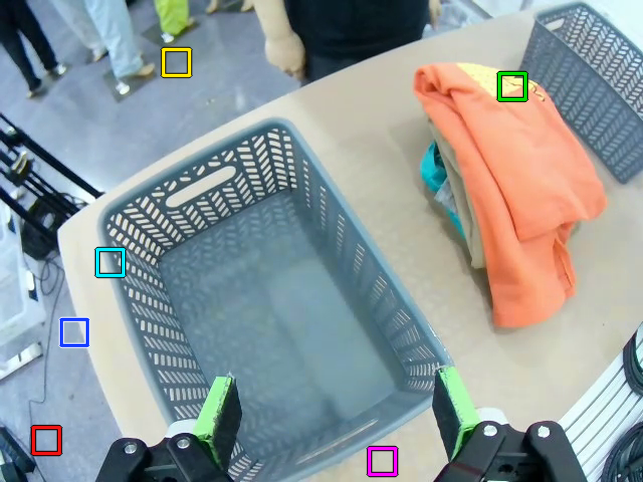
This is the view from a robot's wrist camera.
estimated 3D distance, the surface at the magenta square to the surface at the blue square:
144.1cm.
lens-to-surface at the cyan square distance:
29.9cm.
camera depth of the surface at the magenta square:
33.6cm.
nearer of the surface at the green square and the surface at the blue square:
The surface at the green square.
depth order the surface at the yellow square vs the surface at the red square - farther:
The surface at the yellow square.
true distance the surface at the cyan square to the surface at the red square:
151.0cm.
